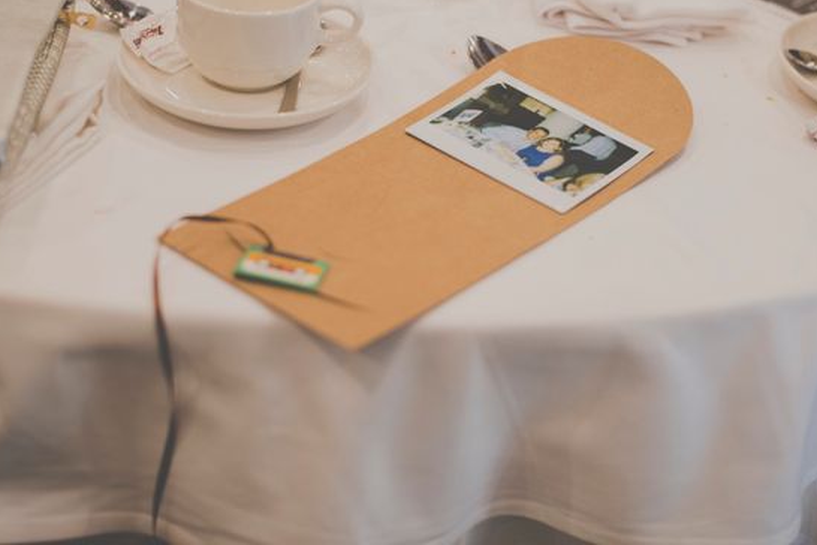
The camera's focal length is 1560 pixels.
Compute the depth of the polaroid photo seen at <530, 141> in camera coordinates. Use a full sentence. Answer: The polaroid photo seen at <530, 141> sits 867 mm from the camera.
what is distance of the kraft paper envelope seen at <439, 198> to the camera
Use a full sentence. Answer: The range from the camera to the kraft paper envelope seen at <439, 198> is 817 mm.
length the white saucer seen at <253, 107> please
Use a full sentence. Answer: In real life, the white saucer seen at <253, 107> is about 131 mm long.
